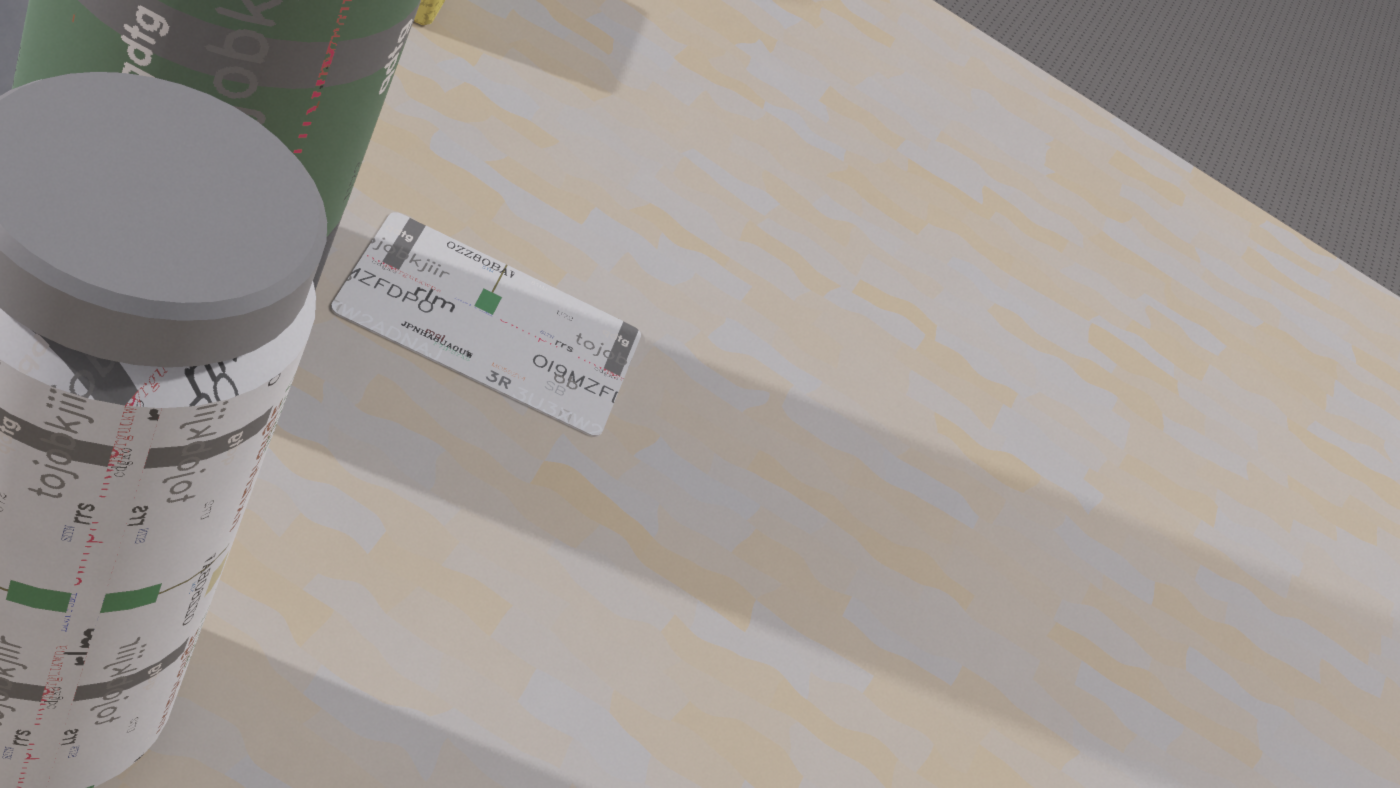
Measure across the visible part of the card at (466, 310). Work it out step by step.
Real size ≈ 8.5 cm
Opposite edges: (360, 260), (620, 384)
Size in pixels = √((620 − 360)² + (384 − 260)²) = 288 px
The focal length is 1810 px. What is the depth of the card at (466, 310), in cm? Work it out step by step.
Depth = focal length × real size ÷ size in pixels = 1810 × 8.5 ÷ 288 = 53.4 cm
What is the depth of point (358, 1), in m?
0.406
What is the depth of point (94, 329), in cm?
28.6
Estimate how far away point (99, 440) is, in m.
0.299
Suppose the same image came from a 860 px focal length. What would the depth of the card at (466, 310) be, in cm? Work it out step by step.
Depth = focal length × real size ÷ size in pixels = 860 × 8.5 ÷ 288 = 25.4 cm
